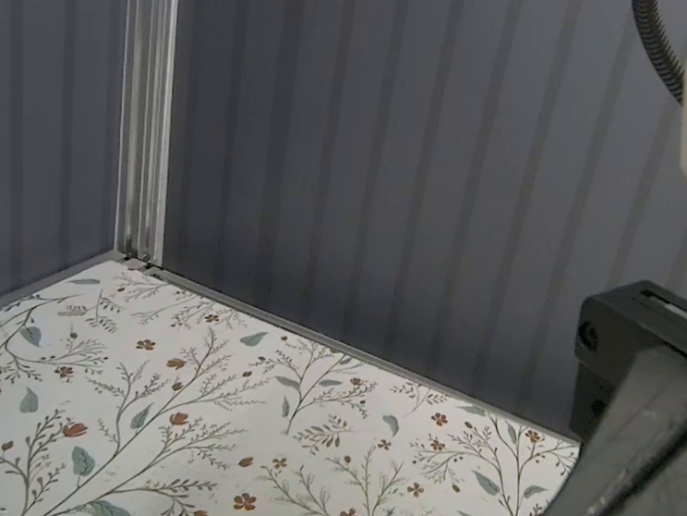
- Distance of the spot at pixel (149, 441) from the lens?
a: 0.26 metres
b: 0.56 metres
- b
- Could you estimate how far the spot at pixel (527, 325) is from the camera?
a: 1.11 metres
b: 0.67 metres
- b
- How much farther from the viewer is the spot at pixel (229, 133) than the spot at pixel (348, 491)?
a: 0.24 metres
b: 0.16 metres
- a
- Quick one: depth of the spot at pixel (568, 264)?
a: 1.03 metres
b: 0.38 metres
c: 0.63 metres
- c
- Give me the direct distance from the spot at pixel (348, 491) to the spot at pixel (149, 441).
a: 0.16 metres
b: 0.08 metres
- a
